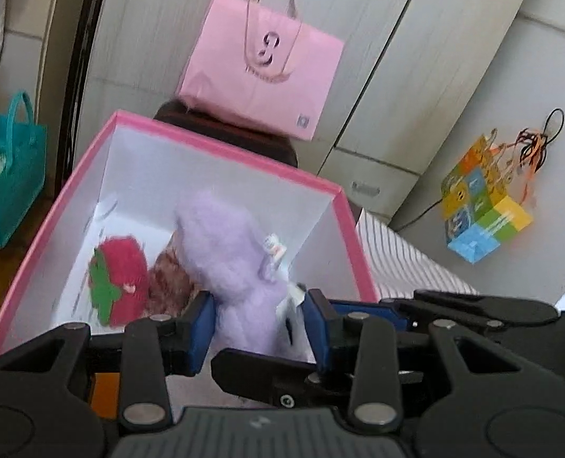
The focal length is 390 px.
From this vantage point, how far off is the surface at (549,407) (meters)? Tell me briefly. Measured from the camera, the surface at (549,407) is 0.056 m away.
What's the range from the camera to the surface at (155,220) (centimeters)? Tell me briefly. Seen from the camera, the surface at (155,220) lies at a depth of 34.8 cm.
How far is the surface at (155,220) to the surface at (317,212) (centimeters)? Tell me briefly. The distance of the surface at (155,220) from the surface at (317,212) is about 14.7 cm.
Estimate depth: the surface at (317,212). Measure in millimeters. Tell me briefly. The surface at (317,212) has a depth from the camera of 354 mm.
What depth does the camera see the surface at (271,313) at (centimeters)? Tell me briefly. The surface at (271,313) has a depth from the camera of 14.3 cm.
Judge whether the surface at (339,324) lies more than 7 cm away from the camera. Yes
